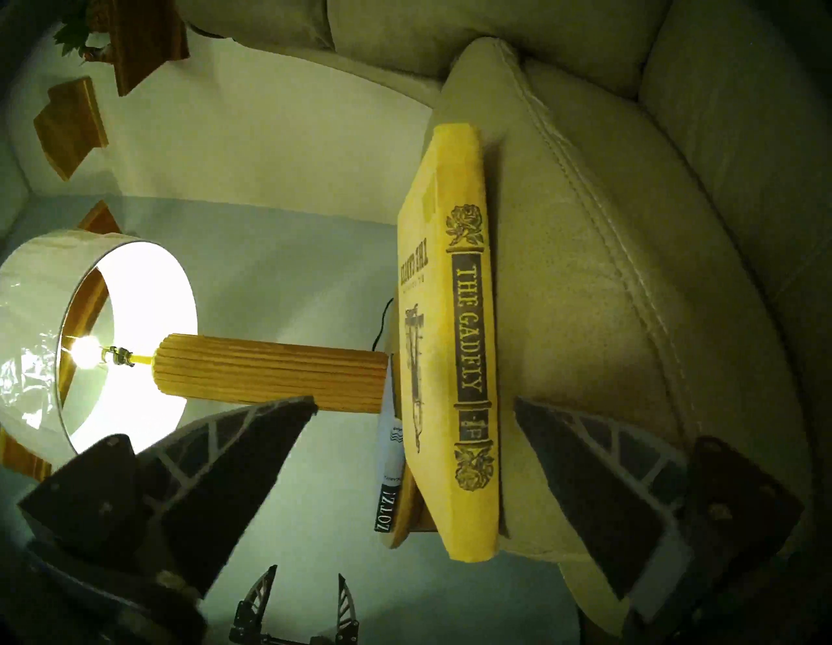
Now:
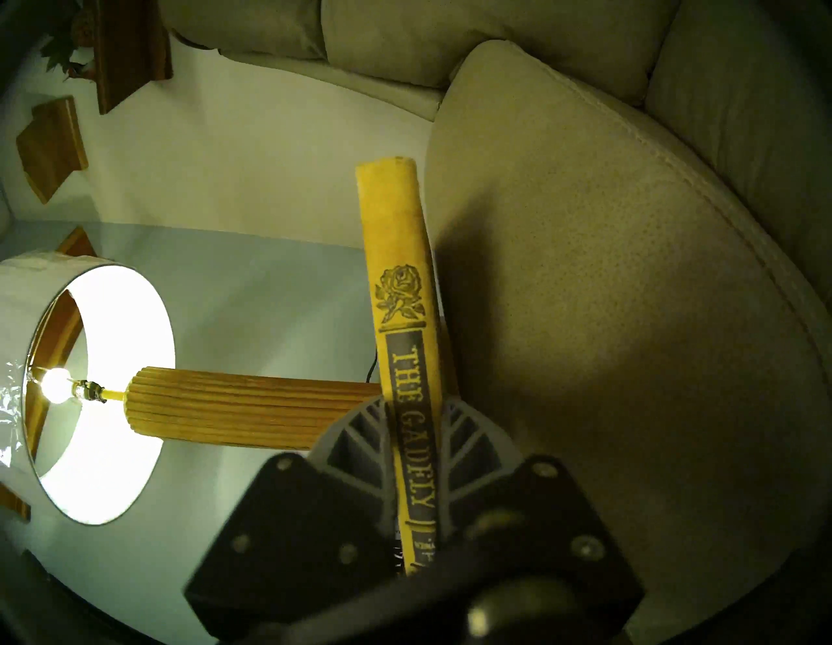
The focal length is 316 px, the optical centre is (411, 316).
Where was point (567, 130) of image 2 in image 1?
[510, 150]
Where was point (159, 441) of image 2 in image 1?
[183, 400]
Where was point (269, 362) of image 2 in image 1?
[284, 330]
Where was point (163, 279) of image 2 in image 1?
[184, 252]
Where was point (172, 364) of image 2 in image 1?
[195, 331]
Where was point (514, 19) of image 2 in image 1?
[504, 18]
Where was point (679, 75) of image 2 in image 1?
[666, 71]
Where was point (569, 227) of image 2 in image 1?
[496, 235]
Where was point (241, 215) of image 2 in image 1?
[258, 188]
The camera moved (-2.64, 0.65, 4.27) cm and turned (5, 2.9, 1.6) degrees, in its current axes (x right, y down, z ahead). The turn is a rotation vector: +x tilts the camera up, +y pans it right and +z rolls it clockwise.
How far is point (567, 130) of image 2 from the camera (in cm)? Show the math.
Same point in image 1: (510, 150)
Lens distortion: too large to triangulate
Depth: about 12.7 cm
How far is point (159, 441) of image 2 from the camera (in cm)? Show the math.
Same point in image 1: (183, 400)
Lens distortion: too large to triangulate
Depth: about 62.4 cm
